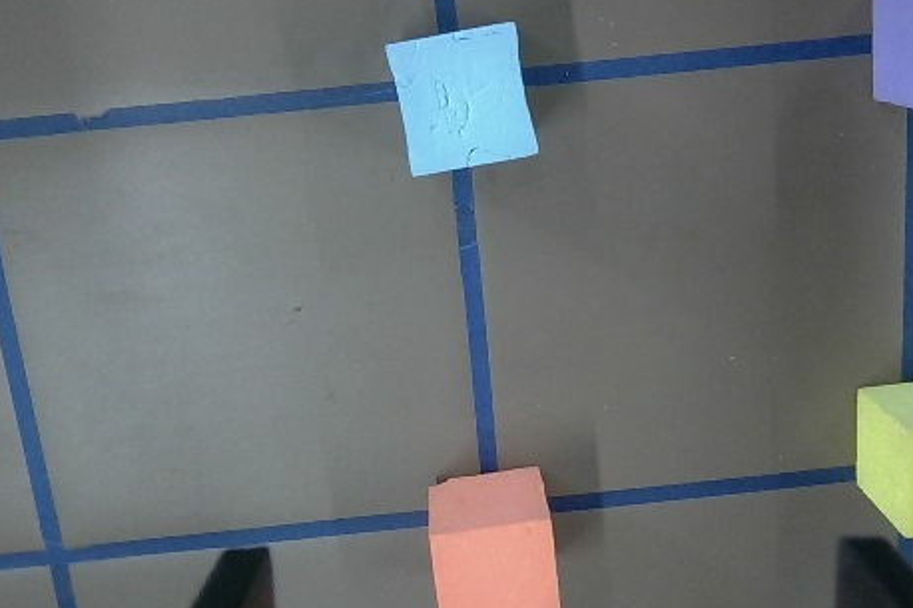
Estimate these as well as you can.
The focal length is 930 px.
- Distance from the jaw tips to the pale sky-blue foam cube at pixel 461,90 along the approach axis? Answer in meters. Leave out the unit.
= 0.262
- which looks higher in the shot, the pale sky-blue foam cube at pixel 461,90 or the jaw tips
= the pale sky-blue foam cube at pixel 461,90
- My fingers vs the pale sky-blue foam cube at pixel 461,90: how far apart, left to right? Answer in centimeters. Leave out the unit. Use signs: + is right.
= -2.1
